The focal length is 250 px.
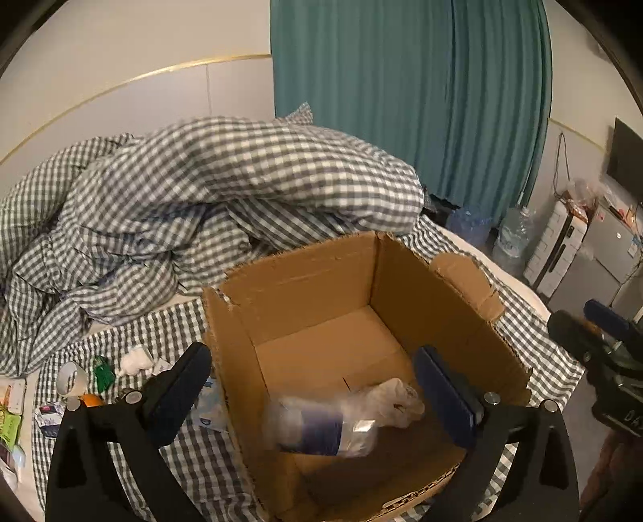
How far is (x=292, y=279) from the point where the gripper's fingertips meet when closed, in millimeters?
197

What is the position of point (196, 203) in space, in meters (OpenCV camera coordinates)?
(-0.207, -0.128, 0.397)

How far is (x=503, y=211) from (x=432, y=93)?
1.14m

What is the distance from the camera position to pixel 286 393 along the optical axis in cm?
31.1

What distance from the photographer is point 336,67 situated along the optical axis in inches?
42.76

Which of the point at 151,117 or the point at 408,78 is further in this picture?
the point at 408,78

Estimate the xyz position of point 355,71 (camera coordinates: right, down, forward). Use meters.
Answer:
(0.269, -1.278, 1.151)

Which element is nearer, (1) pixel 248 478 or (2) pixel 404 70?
(1) pixel 248 478

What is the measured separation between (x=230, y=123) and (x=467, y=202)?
2307mm

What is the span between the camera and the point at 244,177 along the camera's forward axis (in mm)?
311

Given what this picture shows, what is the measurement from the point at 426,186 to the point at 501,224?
2.509 ft

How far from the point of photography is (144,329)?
0.39 m

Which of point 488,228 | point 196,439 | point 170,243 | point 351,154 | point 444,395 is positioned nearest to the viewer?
point 444,395

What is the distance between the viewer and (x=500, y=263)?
4.664 feet

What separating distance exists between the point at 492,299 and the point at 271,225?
329mm

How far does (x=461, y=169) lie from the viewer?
1807mm

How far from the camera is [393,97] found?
1384mm

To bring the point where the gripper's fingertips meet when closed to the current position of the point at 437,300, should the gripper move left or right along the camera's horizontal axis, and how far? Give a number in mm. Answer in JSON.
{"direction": "right", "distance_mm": 147}

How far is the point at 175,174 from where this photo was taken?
1.020ft

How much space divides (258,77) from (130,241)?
1.08 metres

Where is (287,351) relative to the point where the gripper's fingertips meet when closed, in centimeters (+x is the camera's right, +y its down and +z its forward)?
(-3.8, 8.1, 23.0)

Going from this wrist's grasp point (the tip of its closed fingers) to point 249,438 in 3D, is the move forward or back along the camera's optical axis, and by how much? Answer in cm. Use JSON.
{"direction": "forward", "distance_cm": 3.6}

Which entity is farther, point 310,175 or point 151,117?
point 151,117

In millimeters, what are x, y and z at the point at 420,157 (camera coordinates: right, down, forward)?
(937, -1021, 1826)

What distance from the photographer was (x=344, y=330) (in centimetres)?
38.5

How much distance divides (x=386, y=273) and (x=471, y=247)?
0.35 m

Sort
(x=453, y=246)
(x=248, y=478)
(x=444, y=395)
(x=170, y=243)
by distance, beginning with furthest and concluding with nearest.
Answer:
(x=453, y=246)
(x=170, y=243)
(x=248, y=478)
(x=444, y=395)
